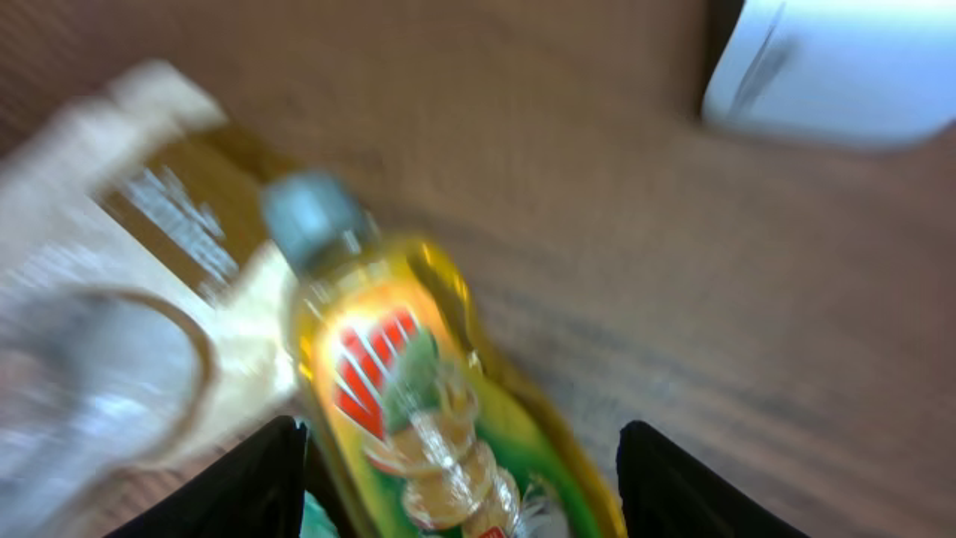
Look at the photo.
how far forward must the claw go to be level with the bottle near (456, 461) 11 millimeters
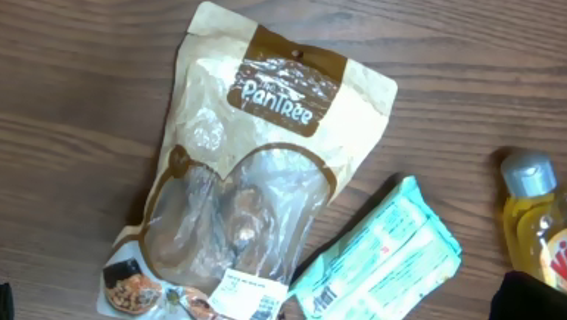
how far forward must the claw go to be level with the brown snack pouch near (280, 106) 235 millimeters
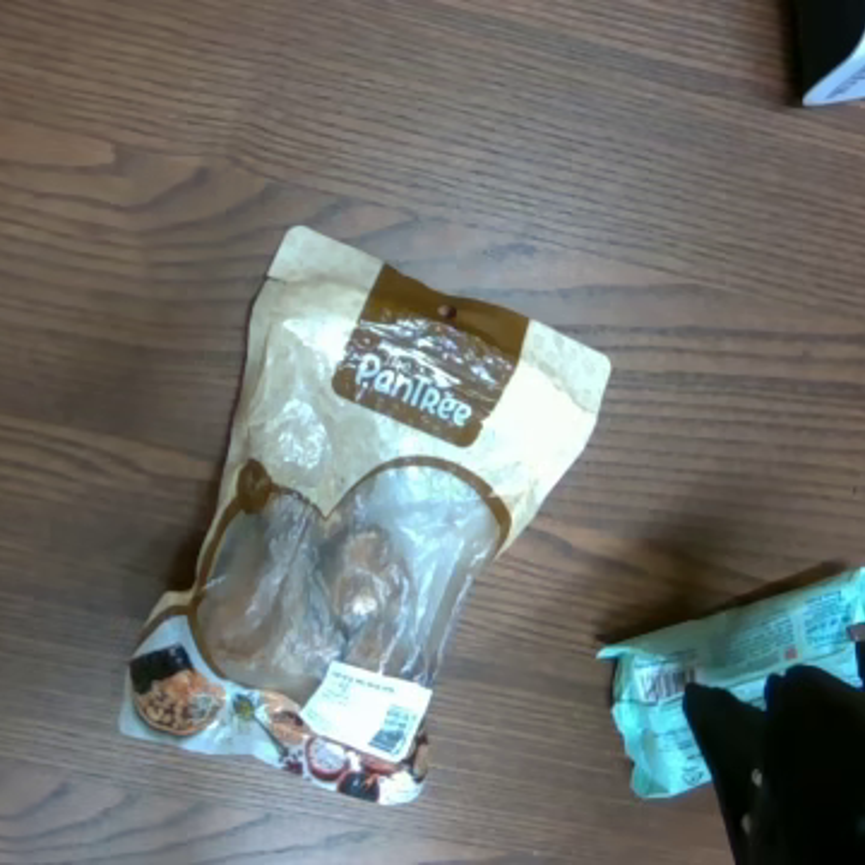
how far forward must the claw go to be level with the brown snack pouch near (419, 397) 235 millimeters
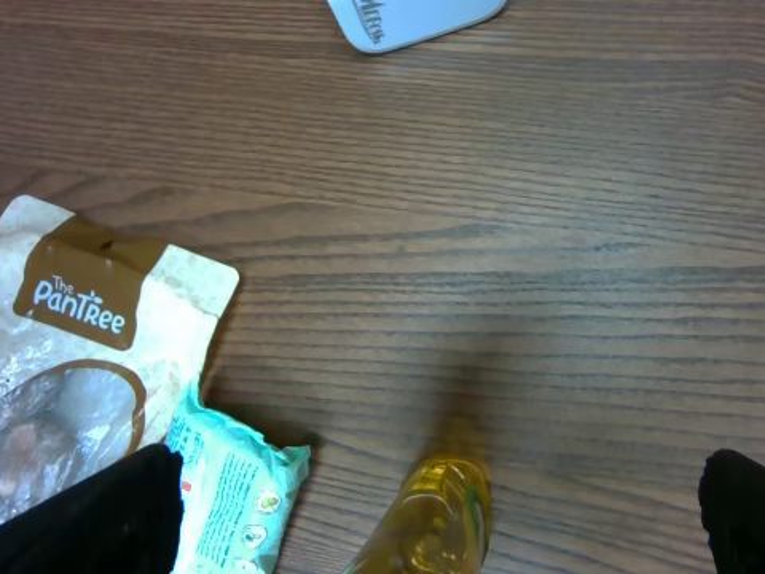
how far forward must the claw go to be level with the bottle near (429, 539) 52 millimeters
